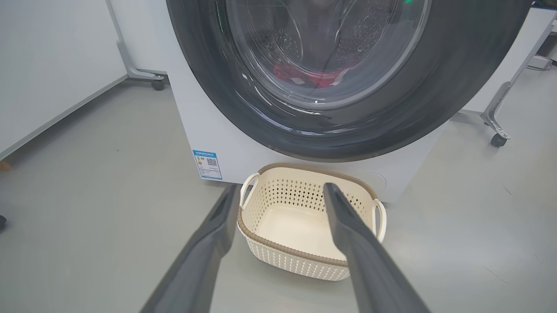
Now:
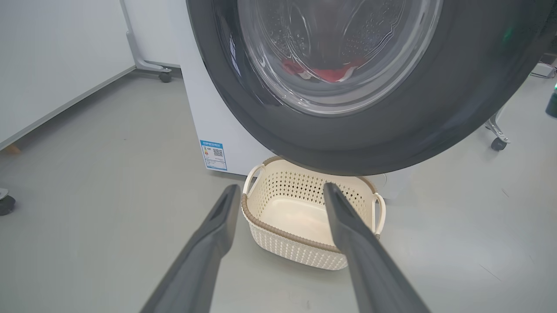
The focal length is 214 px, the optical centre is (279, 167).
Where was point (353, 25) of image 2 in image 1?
[345, 26]
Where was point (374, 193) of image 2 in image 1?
[374, 199]
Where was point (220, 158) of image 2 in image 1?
[215, 167]
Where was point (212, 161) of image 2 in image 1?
[206, 171]
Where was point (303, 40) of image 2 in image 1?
[294, 43]
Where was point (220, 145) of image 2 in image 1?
[213, 154]
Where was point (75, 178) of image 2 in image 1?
[66, 193]
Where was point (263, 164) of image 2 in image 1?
[259, 173]
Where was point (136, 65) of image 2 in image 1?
[128, 74]
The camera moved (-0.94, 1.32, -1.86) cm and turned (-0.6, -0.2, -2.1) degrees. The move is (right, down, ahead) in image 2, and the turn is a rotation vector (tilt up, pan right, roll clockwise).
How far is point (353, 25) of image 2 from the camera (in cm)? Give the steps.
Match in image 1: (345, 26)
Lens distortion: small
Corrected for the turn = (345, 26) rotated by (0.6, 0.2, 2.1) degrees = (351, 25)
Parallax in x = 351 - 353 = -2 px, too small to triangulate
Estimated depth: about 39.9 cm
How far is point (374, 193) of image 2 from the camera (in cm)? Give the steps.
Match in image 1: (374, 199)
Lens distortion: small
Corrected for the turn = (374, 199) rotated by (0.6, 0.2, 2.1) degrees = (374, 200)
Parallax in y = 200 - 193 = 7 px, too small to triangulate
Estimated depth: about 47.9 cm
